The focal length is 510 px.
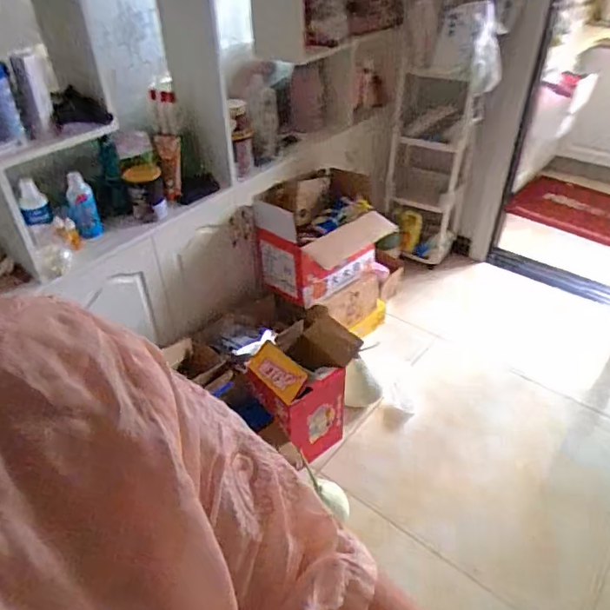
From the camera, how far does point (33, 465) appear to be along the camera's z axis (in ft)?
0.64

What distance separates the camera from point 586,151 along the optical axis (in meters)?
1.92

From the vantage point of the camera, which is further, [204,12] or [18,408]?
[204,12]

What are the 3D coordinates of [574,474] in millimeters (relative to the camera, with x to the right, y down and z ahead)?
(737, 464, 1395)

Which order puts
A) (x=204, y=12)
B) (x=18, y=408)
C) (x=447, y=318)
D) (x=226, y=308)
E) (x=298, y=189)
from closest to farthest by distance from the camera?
(x=18, y=408), (x=204, y=12), (x=298, y=189), (x=226, y=308), (x=447, y=318)

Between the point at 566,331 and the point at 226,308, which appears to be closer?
the point at 226,308

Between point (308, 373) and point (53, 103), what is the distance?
79.7 cm

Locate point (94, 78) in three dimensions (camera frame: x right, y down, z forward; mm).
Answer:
(-445, -478, 1078)

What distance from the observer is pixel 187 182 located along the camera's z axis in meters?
1.35

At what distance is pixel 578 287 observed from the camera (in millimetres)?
1768

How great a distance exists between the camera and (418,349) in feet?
5.49

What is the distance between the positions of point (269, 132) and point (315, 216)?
0.848ft

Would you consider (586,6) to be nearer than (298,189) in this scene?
No

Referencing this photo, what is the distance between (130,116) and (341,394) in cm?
90.2

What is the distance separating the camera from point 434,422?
4.961ft

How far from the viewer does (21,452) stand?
191 millimetres

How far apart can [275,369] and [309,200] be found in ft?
1.60

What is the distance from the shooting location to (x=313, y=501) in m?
0.34

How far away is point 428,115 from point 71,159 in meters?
1.00

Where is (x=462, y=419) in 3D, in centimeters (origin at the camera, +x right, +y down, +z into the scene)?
(47.3, 34.2, 153.0)

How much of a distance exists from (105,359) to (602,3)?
2.04 m

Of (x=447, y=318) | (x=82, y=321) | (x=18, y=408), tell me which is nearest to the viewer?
(x=18, y=408)

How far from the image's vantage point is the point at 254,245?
58.22 inches
